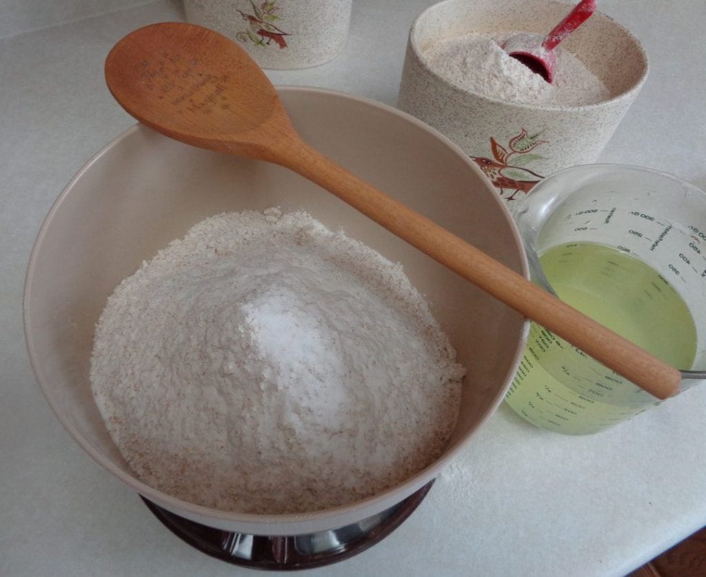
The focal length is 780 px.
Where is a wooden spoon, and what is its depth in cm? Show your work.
Pixel: (262, 128)
Edge pixels: (118, 44), (677, 387)
Span in pixels = sqrt((677 - 118)^2 + (387 - 44)^2) = 656 px
Actual span ≈ 34.9 cm
Depth = focal length * actual span / span in pixels = 780 * 34.9 / 656 = 41.5 cm
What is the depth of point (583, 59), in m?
0.524
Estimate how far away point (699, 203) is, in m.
0.398
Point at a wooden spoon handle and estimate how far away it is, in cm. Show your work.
Pixel: (487, 273)
Edge pixels: (281, 149), (676, 392)
Span in pixels = sqrt((676 - 281)^2 + (392 - 149)^2) = 464 px
Actual span ≈ 21.2 cm
Depth = focal length * actual span / span in pixels = 780 * 21.2 / 464 = 35.6 cm
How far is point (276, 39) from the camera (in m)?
0.561
